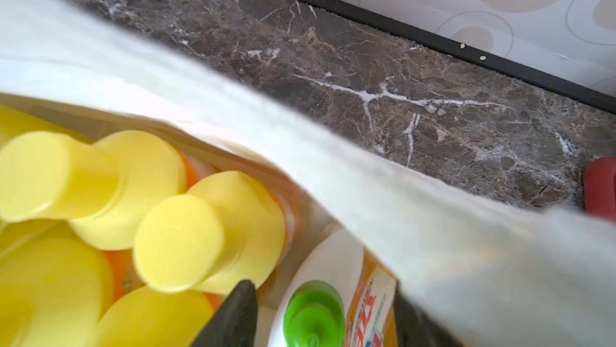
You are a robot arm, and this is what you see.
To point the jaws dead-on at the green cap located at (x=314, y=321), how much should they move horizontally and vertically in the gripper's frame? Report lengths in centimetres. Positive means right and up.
-0.5, -3.0
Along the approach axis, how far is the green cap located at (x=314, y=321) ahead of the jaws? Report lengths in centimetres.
0.9
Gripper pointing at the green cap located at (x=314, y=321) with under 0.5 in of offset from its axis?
no
